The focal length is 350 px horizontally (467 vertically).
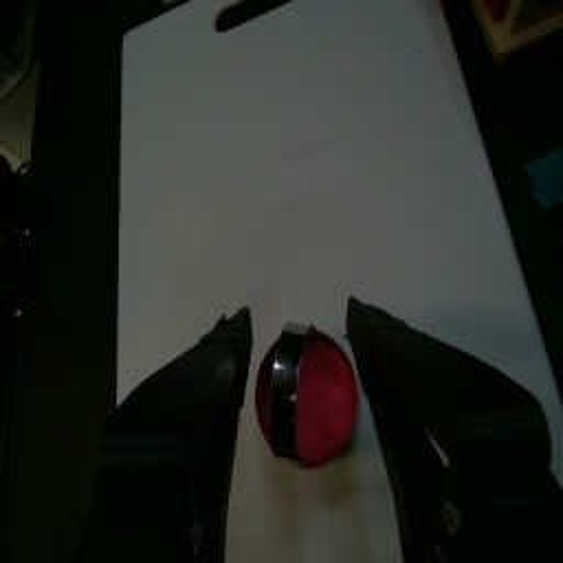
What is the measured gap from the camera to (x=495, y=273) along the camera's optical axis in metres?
0.180

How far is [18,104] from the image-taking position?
2.727 ft

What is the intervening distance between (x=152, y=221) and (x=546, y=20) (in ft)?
0.875

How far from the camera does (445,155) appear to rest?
0.202 metres

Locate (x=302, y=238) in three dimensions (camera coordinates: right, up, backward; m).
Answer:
(0.015, 0.021, -0.218)

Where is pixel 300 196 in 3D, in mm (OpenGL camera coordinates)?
(14, 42, -225)

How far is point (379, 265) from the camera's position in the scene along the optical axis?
199 millimetres

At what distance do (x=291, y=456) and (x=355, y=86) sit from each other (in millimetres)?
181

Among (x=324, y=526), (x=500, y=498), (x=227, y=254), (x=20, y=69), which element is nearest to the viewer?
(x=500, y=498)

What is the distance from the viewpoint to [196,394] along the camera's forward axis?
3.28 inches

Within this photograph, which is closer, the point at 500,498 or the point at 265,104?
the point at 500,498

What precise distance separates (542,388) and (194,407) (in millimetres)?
169

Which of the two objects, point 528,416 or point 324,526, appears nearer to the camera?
point 528,416

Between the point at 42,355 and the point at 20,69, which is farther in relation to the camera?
the point at 20,69

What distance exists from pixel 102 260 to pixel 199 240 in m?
0.088

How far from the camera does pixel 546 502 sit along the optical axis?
66 millimetres

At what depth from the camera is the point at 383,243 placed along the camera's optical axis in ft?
0.661

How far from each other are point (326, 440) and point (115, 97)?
0.936ft

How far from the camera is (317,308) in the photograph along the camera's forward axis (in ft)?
0.672

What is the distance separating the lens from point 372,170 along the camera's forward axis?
0.701 ft

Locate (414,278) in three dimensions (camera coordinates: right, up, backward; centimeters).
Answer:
(7.6, 0.2, -19.2)

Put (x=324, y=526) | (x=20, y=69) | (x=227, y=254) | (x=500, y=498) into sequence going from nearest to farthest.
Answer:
(x=500, y=498)
(x=324, y=526)
(x=227, y=254)
(x=20, y=69)
